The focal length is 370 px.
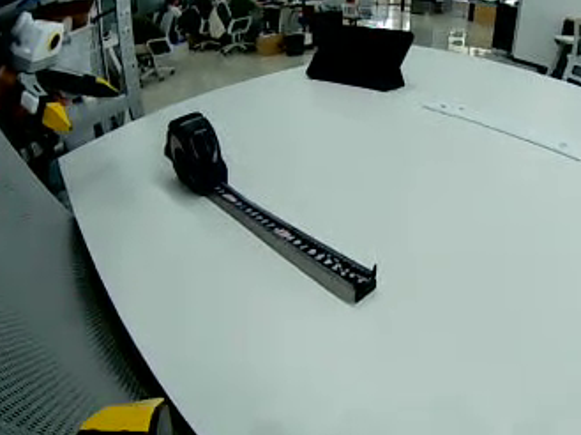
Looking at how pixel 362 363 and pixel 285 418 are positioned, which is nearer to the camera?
pixel 285 418

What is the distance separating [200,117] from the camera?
0.43m

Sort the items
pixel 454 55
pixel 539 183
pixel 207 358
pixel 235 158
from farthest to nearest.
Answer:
pixel 454 55 > pixel 235 158 > pixel 539 183 > pixel 207 358

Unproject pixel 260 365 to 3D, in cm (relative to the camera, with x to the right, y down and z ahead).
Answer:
(-2.4, 10.1, 24.8)

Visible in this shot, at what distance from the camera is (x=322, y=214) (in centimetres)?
38.8

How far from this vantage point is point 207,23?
4.95m

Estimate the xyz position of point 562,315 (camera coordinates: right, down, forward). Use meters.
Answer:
(0.216, 0.080, 0.237)

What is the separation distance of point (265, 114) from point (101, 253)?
1.299 ft

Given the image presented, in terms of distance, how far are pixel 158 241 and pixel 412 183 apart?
0.29 m

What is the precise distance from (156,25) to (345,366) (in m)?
4.97

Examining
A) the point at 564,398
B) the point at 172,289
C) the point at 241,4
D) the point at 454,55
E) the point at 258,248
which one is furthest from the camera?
the point at 241,4

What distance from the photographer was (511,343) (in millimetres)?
228

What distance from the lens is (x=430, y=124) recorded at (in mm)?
571

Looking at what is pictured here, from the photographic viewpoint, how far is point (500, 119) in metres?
0.59

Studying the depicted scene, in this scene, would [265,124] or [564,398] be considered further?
[265,124]

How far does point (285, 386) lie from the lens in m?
0.23

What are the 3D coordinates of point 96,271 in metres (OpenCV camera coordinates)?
(-0.215, 0.054, 0.367)

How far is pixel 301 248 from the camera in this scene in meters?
0.33

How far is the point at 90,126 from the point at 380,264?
1144mm

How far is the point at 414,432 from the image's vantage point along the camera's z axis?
190 mm

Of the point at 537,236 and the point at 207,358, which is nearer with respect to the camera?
the point at 207,358

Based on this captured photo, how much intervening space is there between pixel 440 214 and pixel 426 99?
0.41m

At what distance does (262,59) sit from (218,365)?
476.5 cm
